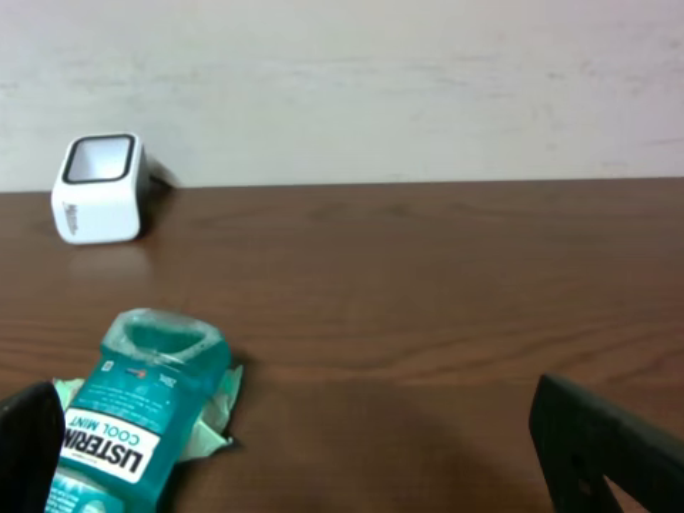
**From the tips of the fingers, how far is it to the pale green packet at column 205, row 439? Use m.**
0.175 meters

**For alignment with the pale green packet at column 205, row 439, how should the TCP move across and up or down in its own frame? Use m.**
left: 0.046 meters and down: 0.125 meters

